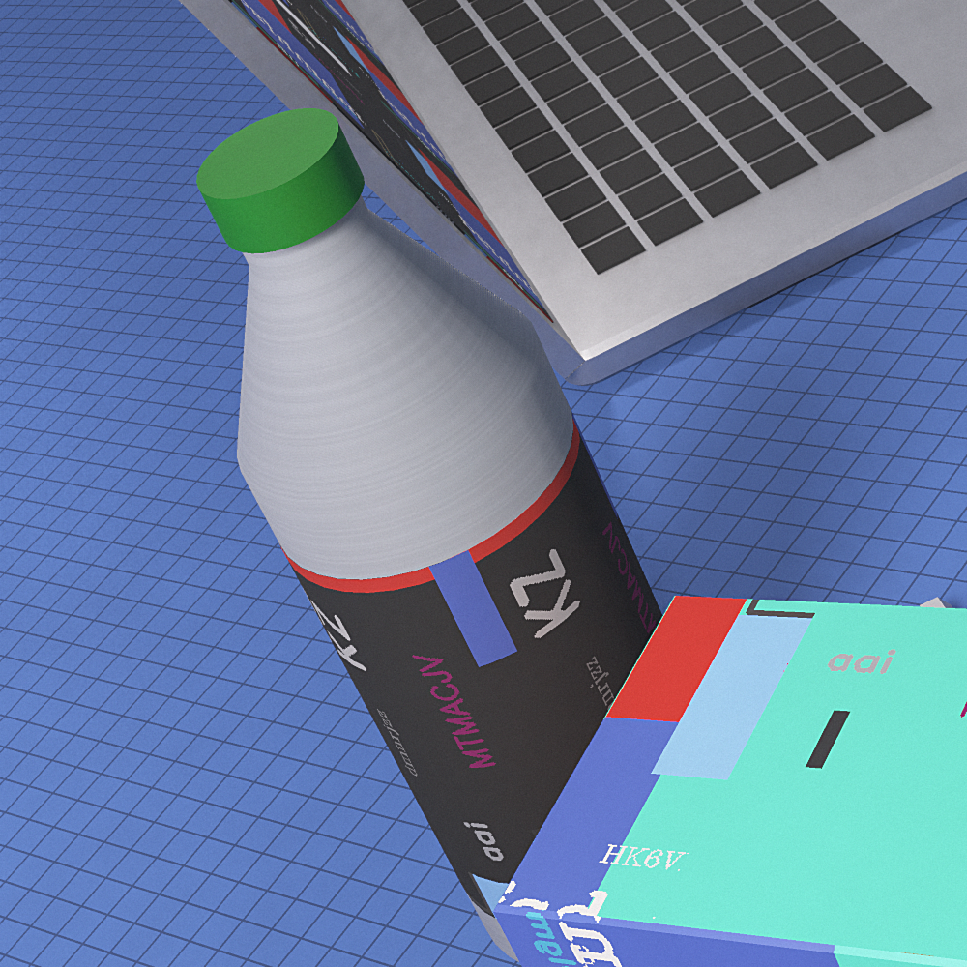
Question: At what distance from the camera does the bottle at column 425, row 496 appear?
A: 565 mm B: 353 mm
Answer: A: 565 mm

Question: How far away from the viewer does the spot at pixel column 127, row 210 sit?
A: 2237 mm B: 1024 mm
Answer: B: 1024 mm

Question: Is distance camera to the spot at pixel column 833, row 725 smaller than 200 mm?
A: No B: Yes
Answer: A: No

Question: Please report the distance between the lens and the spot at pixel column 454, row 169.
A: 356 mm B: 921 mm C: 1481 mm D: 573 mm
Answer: B: 921 mm

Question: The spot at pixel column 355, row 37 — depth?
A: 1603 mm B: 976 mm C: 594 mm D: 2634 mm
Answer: B: 976 mm

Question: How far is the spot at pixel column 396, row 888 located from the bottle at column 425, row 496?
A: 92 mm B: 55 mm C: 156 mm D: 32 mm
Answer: C: 156 mm

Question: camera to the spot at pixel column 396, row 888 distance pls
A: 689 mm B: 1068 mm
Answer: A: 689 mm

